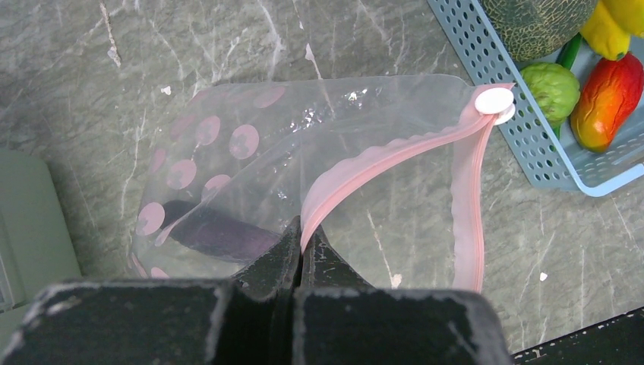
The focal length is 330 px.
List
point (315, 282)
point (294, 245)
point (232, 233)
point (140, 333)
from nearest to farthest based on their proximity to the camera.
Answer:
point (140, 333)
point (315, 282)
point (294, 245)
point (232, 233)

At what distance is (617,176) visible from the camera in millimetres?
308

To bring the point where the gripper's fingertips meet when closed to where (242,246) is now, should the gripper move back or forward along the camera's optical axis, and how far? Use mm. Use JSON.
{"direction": "forward", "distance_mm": 200}

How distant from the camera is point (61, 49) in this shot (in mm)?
394

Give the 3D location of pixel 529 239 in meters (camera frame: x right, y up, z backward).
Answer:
(0.250, -0.065, -0.390)

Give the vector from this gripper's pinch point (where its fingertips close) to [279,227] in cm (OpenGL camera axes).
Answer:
(-4.1, -3.1, -21.9)

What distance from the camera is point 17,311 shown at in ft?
0.903

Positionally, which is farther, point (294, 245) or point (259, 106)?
point (259, 106)

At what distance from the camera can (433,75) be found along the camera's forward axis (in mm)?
396

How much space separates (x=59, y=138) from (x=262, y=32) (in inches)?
10.84

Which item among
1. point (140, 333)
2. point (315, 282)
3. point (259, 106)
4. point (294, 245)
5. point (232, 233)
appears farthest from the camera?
point (259, 106)

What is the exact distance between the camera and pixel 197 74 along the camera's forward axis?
0.395 meters

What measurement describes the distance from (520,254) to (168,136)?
444mm

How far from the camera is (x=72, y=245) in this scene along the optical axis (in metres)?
0.383

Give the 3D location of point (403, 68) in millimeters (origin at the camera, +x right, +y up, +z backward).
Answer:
(100, 141, -398)

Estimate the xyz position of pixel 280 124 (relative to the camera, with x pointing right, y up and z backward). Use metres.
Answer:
(-0.048, 0.071, -0.385)

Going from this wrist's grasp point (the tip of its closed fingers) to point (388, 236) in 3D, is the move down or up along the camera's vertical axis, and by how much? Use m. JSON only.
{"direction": "down", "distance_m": 0.043}

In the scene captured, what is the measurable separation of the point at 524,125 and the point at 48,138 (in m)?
0.542

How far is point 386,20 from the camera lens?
0.401 m

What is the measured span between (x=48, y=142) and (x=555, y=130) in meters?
0.585

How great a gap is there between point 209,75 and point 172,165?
0.384ft

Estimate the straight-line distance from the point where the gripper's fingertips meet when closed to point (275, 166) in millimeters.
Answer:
239

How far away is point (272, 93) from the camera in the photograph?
15.32 inches

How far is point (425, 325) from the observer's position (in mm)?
32

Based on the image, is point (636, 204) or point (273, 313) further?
point (636, 204)

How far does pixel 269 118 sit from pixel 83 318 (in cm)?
36.7

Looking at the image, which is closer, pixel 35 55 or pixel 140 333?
pixel 140 333
